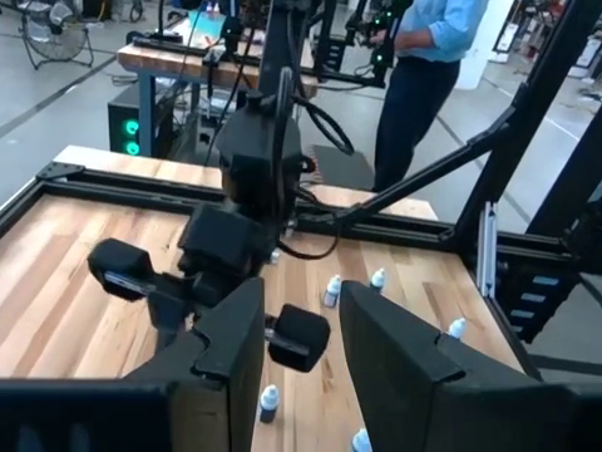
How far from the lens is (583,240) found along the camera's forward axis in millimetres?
779

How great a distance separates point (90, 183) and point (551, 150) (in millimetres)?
3835

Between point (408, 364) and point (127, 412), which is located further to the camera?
point (408, 364)

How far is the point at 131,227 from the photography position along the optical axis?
2.072 feet

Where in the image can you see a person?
[428, 63]

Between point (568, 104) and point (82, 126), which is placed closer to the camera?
point (82, 126)

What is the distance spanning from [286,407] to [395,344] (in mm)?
399

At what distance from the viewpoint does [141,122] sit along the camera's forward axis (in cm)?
175.2

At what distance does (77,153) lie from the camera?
767mm

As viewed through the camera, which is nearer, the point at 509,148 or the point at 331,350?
the point at 331,350

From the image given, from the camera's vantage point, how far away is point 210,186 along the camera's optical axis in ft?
2.451

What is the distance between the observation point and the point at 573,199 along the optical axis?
90.8 cm

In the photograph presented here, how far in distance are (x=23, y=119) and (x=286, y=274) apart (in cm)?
306.9

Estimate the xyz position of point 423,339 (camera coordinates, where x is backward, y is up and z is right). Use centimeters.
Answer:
(-7.4, -2.0, 2.2)

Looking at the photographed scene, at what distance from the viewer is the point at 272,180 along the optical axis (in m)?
0.306

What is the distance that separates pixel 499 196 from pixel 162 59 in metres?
1.381

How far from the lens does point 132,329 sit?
1.545 feet

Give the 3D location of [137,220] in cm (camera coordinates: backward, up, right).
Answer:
(-65.1, 0.9, -27.0)
